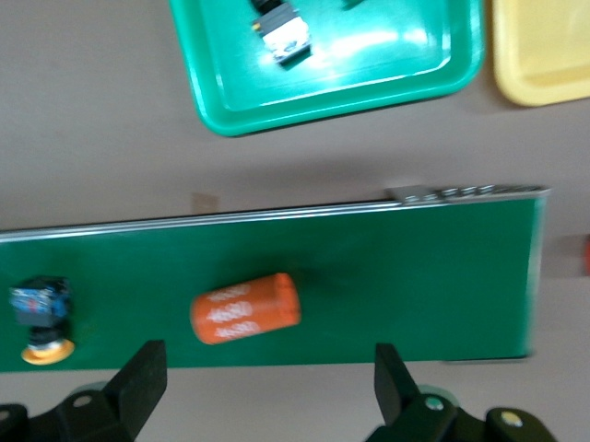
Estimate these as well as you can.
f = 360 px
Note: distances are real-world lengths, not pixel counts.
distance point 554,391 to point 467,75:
15 inches.
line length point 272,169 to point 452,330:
9 inches.
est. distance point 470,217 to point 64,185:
16 inches.
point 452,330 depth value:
13 inches.
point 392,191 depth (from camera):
14 inches.
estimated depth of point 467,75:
12 inches.
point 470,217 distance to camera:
11 inches.
